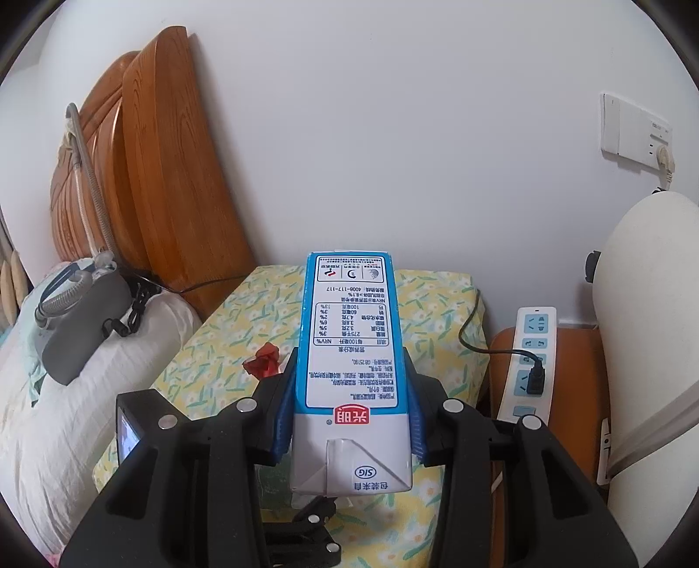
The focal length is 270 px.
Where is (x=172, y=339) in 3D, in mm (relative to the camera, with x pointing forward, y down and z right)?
(375, 87, -294)

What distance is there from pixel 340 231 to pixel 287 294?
13.6 cm

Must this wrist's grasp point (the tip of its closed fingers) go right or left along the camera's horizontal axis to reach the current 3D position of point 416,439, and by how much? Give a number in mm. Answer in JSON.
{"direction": "right", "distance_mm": 21}

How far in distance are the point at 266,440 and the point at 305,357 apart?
4.5 cm

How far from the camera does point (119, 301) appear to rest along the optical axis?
14.92 inches

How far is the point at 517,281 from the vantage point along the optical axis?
383mm

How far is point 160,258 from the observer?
402 millimetres

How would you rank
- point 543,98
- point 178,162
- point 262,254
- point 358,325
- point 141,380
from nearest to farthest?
point 358,325
point 543,98
point 141,380
point 178,162
point 262,254

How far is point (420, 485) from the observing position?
0.174 m

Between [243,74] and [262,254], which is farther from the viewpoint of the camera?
[262,254]

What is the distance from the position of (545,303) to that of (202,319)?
616 mm

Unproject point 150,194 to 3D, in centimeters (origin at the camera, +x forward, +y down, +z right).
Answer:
(34.3, -15.7, -33.3)

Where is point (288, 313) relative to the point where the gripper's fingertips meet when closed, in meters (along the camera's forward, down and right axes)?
(0.255, 0.001, -0.088)

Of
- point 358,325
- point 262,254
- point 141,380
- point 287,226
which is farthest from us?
point 262,254

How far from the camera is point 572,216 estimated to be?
0.285 metres

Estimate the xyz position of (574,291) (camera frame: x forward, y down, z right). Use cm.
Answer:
(34.7, 0.7, 39.2)

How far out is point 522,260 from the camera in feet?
1.181

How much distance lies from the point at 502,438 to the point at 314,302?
98 millimetres

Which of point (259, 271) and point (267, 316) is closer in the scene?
point (267, 316)

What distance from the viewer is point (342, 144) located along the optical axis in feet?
1.170

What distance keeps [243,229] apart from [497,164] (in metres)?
0.475

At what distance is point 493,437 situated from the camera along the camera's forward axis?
0.063 metres

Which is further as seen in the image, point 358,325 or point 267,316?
point 267,316

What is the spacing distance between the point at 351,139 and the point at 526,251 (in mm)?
314

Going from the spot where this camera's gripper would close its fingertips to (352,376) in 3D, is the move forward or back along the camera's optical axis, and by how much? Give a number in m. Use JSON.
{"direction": "back", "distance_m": 0.024}

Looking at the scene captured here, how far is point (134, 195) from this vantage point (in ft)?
1.194

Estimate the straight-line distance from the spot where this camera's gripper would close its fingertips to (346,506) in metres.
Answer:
0.152
